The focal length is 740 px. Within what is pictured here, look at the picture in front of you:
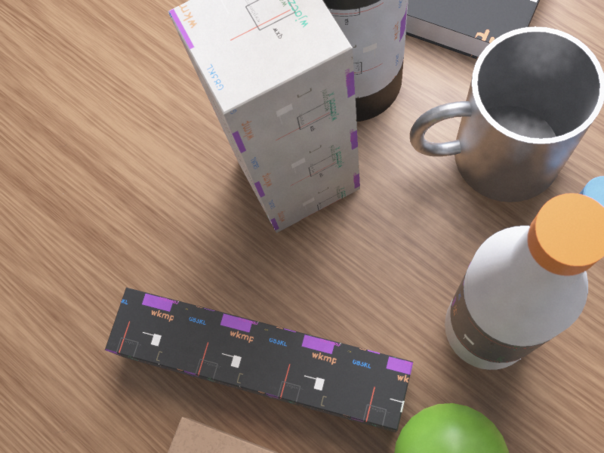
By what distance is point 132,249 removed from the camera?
0.552 m

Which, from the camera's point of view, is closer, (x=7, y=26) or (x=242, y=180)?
(x=242, y=180)

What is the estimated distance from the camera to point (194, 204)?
21.98 inches

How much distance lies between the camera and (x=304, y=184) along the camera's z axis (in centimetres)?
48.7

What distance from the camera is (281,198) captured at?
489 millimetres

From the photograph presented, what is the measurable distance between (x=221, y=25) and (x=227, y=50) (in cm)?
1.5

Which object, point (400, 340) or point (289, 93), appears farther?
point (400, 340)

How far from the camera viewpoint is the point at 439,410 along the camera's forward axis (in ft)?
1.478

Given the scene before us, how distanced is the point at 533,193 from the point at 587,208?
0.238 metres

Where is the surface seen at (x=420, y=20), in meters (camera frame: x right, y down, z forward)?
(0.090, -0.157, 0.560)

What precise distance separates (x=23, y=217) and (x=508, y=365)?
1.229 ft

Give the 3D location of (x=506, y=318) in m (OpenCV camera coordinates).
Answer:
(0.101, 0.046, 0.364)

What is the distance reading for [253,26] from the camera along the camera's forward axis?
0.367 metres

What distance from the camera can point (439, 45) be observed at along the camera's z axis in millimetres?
577

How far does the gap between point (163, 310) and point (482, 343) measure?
20.9 centimetres

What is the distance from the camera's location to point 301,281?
0.533 metres

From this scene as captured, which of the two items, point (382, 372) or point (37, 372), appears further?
point (37, 372)
